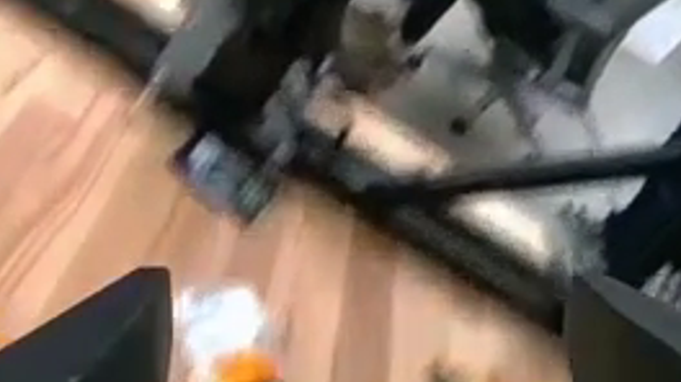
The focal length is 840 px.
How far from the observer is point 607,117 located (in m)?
3.757

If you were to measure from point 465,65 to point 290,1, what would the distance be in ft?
9.916

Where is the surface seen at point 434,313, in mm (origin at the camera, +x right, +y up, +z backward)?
(72, -94, -653)

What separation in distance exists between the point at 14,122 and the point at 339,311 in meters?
0.249

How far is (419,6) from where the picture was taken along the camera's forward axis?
316.7 centimetres

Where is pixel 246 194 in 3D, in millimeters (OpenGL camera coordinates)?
(-69, -2, -605)

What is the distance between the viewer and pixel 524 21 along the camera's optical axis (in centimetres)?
297.3

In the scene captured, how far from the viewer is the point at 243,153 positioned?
25.10 inches

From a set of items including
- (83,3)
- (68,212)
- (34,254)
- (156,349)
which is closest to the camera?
(156,349)

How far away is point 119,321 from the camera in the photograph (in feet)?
0.283

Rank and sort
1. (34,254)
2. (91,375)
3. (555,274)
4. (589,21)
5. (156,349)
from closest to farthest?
(91,375)
(156,349)
(34,254)
(555,274)
(589,21)

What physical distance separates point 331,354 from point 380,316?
7.4 centimetres

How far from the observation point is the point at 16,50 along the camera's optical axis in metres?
0.568

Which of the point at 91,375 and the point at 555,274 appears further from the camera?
the point at 555,274

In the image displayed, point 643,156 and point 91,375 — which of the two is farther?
point 643,156

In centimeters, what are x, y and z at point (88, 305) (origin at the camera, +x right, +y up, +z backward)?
(-2.8, -1.2, -9.1)

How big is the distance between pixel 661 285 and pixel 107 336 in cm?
66.9

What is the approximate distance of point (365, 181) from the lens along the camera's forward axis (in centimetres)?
67.4

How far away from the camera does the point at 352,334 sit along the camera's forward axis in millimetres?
573

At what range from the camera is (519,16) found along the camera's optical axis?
116.76 inches

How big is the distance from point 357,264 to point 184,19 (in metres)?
0.267

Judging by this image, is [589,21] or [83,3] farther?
[589,21]

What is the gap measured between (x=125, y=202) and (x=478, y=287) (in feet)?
1.062
